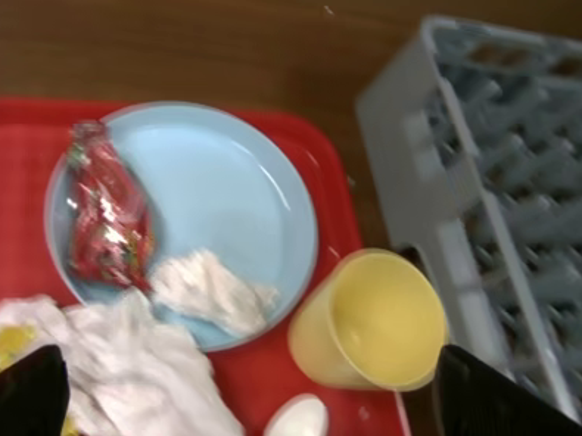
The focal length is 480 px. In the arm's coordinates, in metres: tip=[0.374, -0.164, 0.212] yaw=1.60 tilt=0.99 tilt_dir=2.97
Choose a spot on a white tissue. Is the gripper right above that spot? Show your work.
White tissue: at (148, 408)
Spot straight below the gripper: (147, 430)
Offset right in the image ≈ -0.001 m
Offset up in the image ≈ 0.011 m
Image right, in the arm's axes = (cos(yaw), sin(yaw)) = (cos(1.60), sin(1.60)) = (-0.029, 1.000)
Image up, in the arm's axes = (-sin(yaw), cos(yaw)) = (-1.000, -0.029)
Move = offset right * image right + offset up * image up = -0.001 * (-0.029, 1.000) + 0.011 * (-1.000, -0.029) = (-0.011, -0.001) m
Goal = tip + move = (0.374, -0.164) + (-0.011, -0.001) = (0.363, -0.165) m
Distance to move = sqrt((-0.011)^2 + (-0.001)^2) = 0.011 m
Lined up (within 0.02 m)? 0.011 < 0.02, so yes
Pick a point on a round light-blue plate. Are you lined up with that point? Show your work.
Round light-blue plate: at (220, 180)
Spot straight below the gripper: (147, 430)
Offset right in the image ≈ 0.037 m
Offset up in the image ≈ 0.176 m
Image right, in the arm's axes = (cos(yaw), sin(yaw)) = (cos(1.60), sin(1.60)) = (-0.029, 1.000)
Image up, in the arm's axes = (-sin(yaw), cos(yaw)) = (-1.000, -0.029)
Move = offset right * image right + offset up * image up = 0.037 * (-0.029, 1.000) + 0.176 * (-1.000, -0.029) = (-0.177, 0.032) m
Goal = tip + move = (0.374, -0.164) + (-0.177, 0.032) = (0.197, -0.132) m
Distance to move = sqrt((-0.177)^2 + 0.032^2) = 0.180 m
Lined up (within 0.02 m)? 0.180 >= 0.02, so no
